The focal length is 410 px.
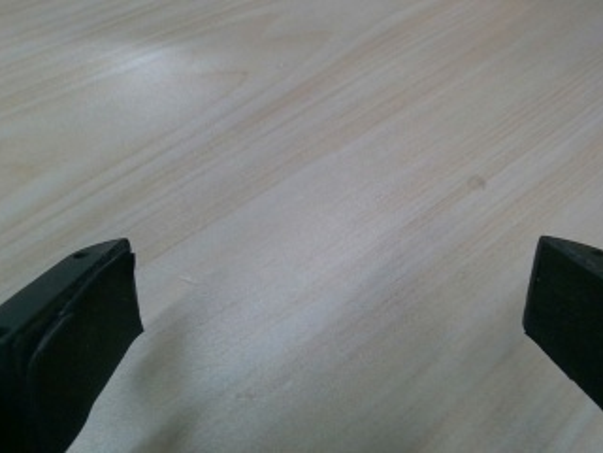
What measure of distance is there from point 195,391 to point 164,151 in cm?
7.7

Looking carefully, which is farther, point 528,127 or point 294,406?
point 528,127

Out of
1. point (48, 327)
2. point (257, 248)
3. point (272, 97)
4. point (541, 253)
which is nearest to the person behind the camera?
point (48, 327)

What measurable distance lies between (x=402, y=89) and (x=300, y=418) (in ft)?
0.396

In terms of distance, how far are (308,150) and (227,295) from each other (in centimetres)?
5.7

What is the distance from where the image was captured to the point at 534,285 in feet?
0.298

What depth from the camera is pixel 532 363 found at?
0.115 meters

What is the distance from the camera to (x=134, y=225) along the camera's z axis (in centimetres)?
12.3

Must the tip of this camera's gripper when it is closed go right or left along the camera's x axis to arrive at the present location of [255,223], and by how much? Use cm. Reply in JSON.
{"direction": "left", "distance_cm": 2.1}

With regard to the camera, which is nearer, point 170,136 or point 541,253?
point 541,253

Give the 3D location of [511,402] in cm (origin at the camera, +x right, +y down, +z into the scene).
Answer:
(5.6, 4.7, 10.9)

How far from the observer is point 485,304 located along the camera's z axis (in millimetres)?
121

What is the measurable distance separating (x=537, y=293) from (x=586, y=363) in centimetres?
1.6

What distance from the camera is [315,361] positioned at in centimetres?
11.0

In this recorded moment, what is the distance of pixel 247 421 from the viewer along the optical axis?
0.333 feet

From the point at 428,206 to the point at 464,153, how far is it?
0.090ft

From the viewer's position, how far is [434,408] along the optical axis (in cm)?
10.7

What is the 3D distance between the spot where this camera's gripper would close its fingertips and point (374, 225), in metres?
0.024

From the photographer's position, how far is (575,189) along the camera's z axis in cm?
14.3

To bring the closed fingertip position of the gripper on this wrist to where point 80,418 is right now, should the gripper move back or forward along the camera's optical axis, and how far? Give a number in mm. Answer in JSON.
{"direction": "back", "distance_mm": 45}

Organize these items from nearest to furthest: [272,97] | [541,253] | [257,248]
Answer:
1. [541,253]
2. [257,248]
3. [272,97]

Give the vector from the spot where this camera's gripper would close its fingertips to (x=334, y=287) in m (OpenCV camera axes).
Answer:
(0.002, 0.011, 0.006)

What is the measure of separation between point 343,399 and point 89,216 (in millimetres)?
91

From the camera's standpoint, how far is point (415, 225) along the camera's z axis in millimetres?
131

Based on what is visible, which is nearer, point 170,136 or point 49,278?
point 49,278

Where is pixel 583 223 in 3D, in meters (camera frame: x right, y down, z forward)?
(0.093, -0.001, 0.137)

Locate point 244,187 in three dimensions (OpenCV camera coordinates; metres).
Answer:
(-0.019, -0.013, 0.132)
